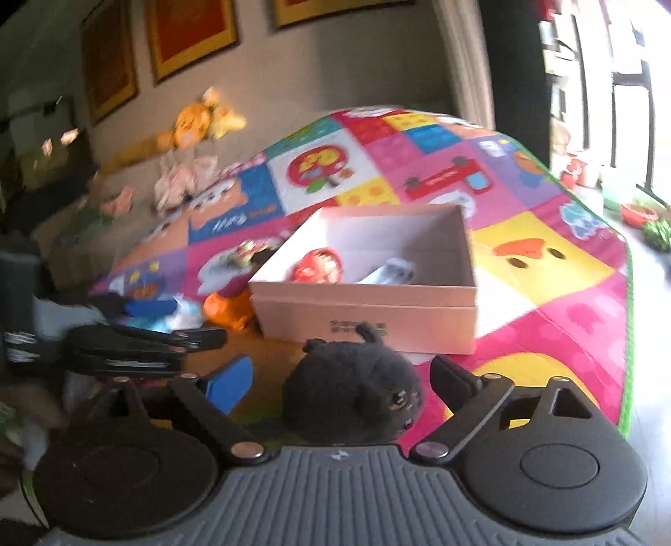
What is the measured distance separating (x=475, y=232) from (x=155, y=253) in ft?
1.850

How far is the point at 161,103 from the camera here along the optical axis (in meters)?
1.505

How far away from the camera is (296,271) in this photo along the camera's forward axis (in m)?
0.335

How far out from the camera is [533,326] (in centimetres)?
25.6

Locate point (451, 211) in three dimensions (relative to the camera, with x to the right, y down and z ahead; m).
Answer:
(0.142, -0.093, 0.376)

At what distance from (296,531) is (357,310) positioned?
21.6 cm

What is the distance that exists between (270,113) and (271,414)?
157.2cm

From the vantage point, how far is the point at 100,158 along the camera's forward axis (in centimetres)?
181.0

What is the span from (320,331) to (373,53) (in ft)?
4.682

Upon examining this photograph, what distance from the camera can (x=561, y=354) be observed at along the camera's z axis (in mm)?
222

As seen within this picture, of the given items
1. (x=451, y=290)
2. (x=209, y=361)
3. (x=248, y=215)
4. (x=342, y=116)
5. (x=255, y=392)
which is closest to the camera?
(x=451, y=290)

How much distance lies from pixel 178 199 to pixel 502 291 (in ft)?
4.395

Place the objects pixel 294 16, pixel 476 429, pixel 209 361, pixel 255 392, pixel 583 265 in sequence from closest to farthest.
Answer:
pixel 476 429 → pixel 255 392 → pixel 209 361 → pixel 583 265 → pixel 294 16

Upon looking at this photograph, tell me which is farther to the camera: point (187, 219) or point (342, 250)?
point (187, 219)

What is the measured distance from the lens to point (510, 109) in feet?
2.951

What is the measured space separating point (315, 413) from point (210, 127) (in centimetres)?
164.4

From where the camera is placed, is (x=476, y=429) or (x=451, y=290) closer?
(x=476, y=429)

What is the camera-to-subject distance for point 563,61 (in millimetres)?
978

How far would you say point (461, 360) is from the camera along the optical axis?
0.246 metres

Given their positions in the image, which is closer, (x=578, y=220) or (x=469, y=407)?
(x=469, y=407)

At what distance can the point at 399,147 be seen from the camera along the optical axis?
584 millimetres

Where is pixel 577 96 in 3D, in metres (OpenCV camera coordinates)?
(2.592, -2.052, 2.204)

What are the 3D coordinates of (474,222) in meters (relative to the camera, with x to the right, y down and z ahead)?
(0.218, -0.100, 0.468)
